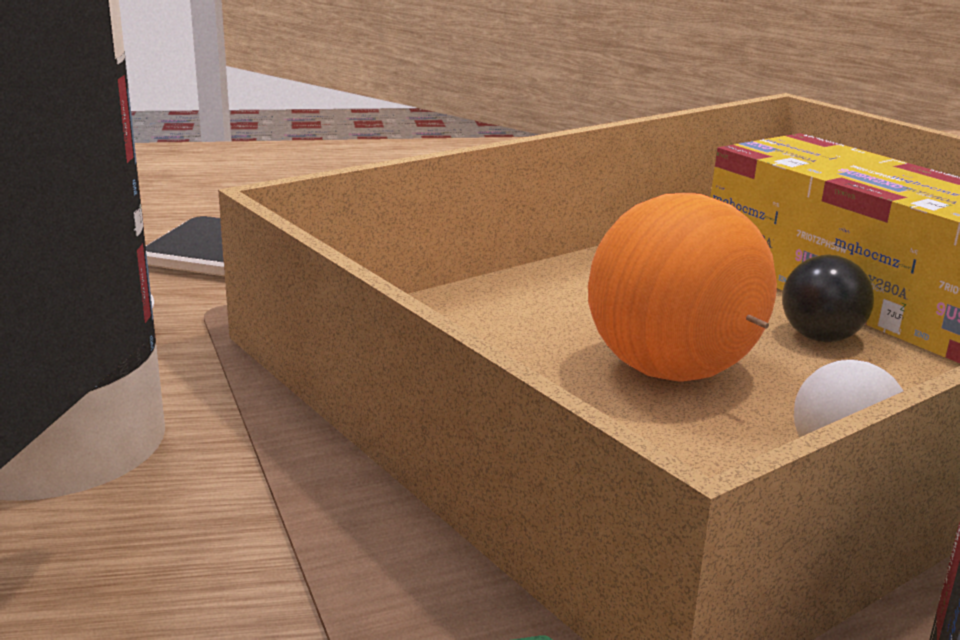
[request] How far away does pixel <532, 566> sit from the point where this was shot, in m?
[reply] 0.347 m
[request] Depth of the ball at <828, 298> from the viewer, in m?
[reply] 0.503 m
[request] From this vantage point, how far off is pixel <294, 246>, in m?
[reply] 0.437 m
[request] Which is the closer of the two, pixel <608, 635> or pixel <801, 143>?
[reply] Pixel <608, 635>
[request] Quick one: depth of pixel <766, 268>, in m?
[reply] 0.454 m
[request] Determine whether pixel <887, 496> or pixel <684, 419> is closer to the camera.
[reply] Pixel <887, 496>
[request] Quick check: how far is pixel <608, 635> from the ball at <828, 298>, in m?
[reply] 0.244 m
